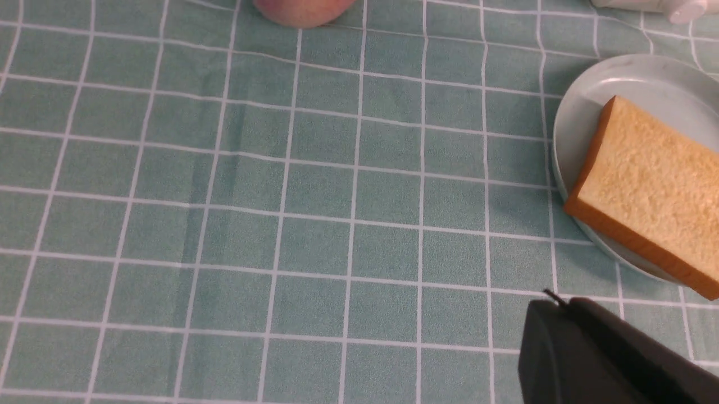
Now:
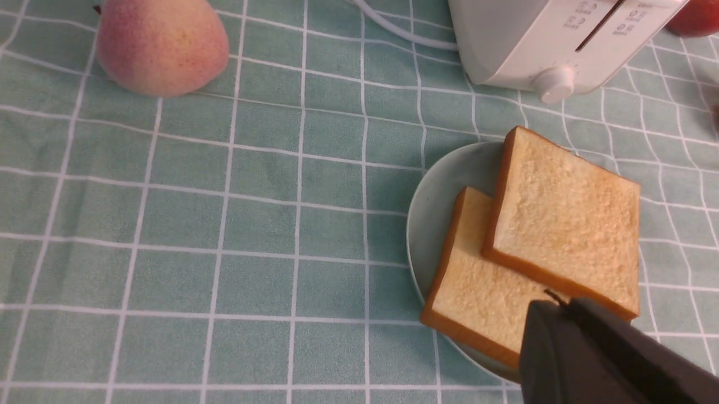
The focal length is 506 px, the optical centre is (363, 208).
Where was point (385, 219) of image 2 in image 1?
[505, 140]
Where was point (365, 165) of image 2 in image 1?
[485, 90]
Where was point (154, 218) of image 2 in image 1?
[301, 137]
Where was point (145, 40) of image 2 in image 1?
out of view
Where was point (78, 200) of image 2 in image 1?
[239, 120]
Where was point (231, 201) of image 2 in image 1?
[363, 123]
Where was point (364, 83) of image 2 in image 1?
[483, 9]
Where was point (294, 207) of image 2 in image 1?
[419, 129]
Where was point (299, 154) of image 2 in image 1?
[422, 80]
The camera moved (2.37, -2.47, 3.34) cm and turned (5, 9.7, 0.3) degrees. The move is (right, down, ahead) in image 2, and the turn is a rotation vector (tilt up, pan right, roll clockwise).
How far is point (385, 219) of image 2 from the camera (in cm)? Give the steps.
Match in image 1: (505, 140)
Lens distortion: small
Without the rotation = (505, 140) rotated by (-5, -9.7, -0.3) degrees = (415, 186)
Parallax in y = 186 - 219 = -33 px
Pixels from centre = 186 - 208 = -22 px
Depth = (focal length · move down - pixels from centre · move ahead) / parallax = (506 · (-2.47) - (-22) · 3.34) / (-33) = (-1249.82 - (-73.48)) / (-33) = -1176.34 / (-33) = 35.6 cm
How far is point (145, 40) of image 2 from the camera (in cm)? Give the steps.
Match in image 1: out of view, so can't triangulate
Depth by eye ≈ 29.0 cm
